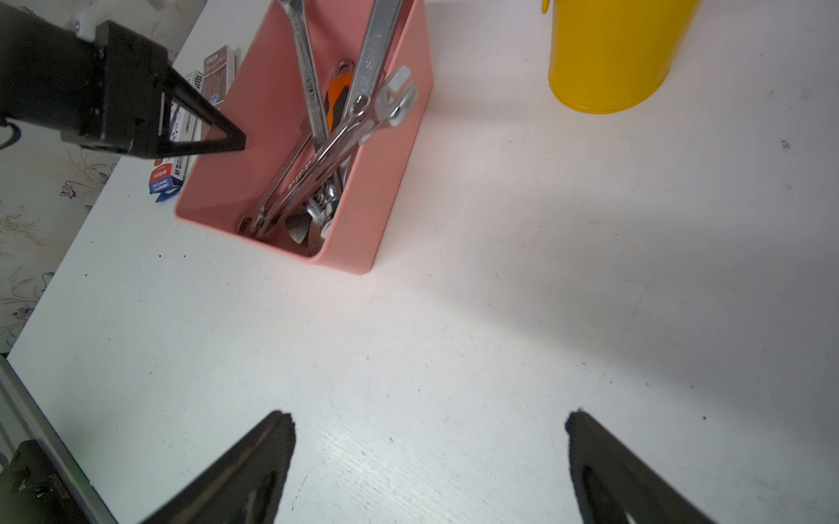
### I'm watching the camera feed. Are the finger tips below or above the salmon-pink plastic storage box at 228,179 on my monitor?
below

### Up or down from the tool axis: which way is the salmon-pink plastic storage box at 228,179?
up

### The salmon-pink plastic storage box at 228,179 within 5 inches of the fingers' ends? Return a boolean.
false

